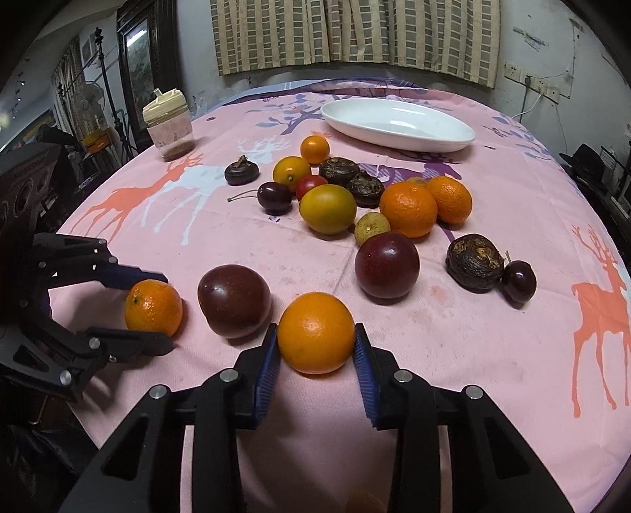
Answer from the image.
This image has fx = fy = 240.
| the orange span across (cm) | 3.4 |
| distance camera to the orange (cm) | 9.8 |
